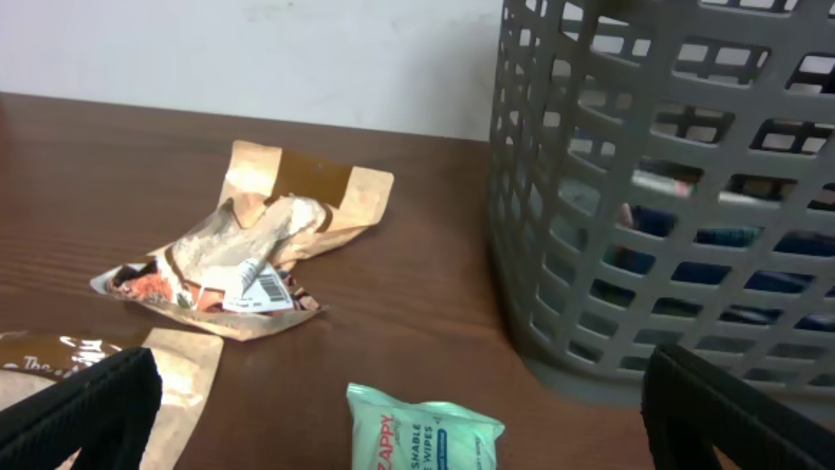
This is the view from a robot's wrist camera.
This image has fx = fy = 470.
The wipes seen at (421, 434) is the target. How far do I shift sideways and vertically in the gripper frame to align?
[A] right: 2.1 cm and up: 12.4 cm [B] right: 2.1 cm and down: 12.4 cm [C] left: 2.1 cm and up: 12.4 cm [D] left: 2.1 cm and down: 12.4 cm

B

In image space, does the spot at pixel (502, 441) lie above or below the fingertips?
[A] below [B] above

A

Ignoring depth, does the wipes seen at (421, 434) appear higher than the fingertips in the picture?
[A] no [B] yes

A

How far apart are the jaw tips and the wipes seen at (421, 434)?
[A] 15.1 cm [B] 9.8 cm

A

